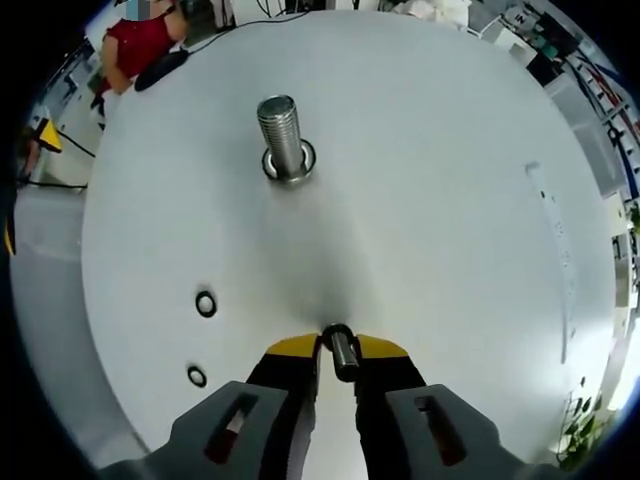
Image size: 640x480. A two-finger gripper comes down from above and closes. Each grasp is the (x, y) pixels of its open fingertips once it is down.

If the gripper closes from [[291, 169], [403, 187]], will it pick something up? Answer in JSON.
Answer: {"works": false, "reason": "finger_hits_object"}

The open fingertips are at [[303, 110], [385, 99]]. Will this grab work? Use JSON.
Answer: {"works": false, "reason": "misses"}

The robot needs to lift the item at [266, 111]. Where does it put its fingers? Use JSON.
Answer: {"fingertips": [[249, 152], [318, 133]]}

